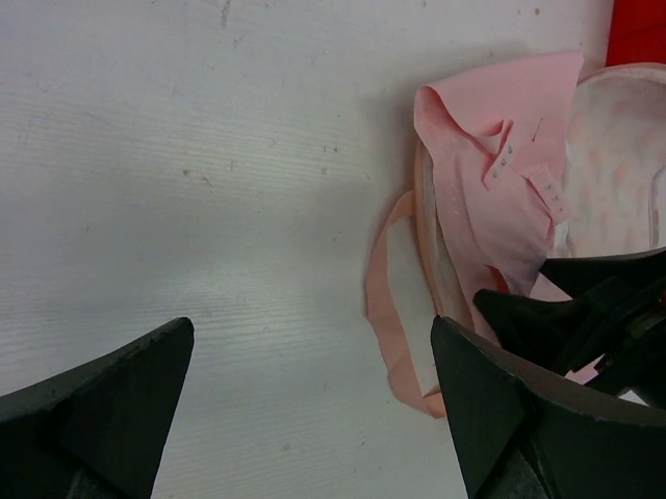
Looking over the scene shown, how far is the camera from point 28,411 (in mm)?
70

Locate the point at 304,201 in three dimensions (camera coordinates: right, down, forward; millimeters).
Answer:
(-22, -32, 254)

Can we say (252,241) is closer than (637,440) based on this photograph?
No

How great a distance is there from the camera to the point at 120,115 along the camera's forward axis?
0.197m

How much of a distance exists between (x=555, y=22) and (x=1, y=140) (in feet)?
1.348

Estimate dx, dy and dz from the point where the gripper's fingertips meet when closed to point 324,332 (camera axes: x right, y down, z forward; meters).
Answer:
(-0.002, 0.029, 0.127)

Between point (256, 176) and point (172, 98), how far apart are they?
5.9 cm

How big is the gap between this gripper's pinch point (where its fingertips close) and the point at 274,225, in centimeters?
11.0

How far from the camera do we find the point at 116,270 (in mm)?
206

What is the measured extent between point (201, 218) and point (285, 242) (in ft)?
0.172

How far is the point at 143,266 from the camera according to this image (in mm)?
212

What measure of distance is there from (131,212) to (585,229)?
1.390 ft

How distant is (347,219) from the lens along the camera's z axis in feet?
0.890

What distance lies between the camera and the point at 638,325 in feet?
0.614

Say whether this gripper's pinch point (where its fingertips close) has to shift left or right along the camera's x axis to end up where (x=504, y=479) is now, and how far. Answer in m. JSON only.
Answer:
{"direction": "right", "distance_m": 0.045}

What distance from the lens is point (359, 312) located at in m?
0.288

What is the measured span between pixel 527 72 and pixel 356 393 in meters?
0.265

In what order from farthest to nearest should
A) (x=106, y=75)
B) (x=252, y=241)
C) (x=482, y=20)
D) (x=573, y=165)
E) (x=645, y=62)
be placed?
(x=573, y=165) → (x=645, y=62) → (x=482, y=20) → (x=252, y=241) → (x=106, y=75)

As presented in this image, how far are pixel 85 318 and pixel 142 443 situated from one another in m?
0.123

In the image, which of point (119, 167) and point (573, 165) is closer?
point (119, 167)

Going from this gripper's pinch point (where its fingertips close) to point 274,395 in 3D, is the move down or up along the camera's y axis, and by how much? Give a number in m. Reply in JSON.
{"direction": "down", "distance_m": 0.068}

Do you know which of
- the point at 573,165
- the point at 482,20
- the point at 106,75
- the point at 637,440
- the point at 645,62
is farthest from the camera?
the point at 573,165

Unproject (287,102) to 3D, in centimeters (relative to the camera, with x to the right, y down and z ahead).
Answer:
(-3.1, -8.9, 23.9)

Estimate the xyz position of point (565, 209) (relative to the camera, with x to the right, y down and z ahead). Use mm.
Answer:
(194, -37, 347)

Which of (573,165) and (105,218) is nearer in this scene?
(105,218)

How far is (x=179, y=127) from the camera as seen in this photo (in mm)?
211

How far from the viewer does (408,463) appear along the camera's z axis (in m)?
0.335
